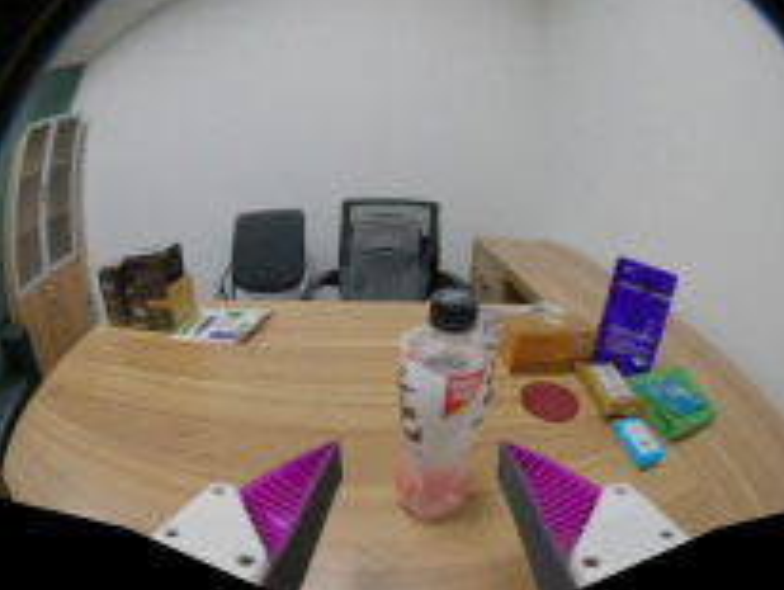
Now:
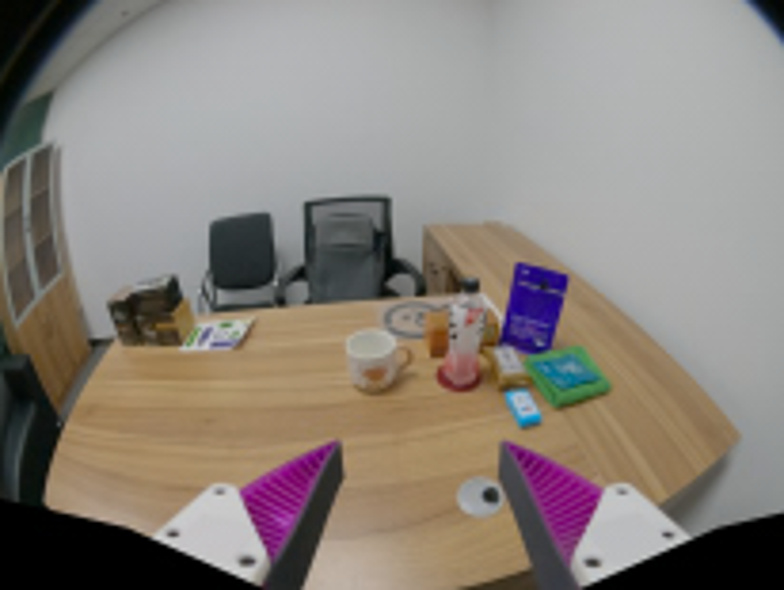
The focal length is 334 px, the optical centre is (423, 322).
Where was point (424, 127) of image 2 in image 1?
[475, 135]
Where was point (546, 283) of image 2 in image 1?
[651, 285]
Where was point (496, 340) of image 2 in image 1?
[588, 356]
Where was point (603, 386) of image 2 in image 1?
[710, 413]
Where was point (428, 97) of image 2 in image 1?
[480, 103]
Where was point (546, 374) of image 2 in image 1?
[655, 400]
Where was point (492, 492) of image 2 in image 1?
hidden
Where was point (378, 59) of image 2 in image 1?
[430, 59]
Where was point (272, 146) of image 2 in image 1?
[311, 141]
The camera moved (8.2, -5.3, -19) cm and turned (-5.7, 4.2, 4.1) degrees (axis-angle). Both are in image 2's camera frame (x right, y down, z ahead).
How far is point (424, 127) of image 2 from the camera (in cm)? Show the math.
In image 1: (475, 135)
Lens distortion: too large to triangulate
Depth by eye ≈ 163.0 cm
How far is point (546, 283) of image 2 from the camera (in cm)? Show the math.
In image 1: (651, 285)
Lens distortion: too large to triangulate
Depth by eye ≈ 66.8 cm
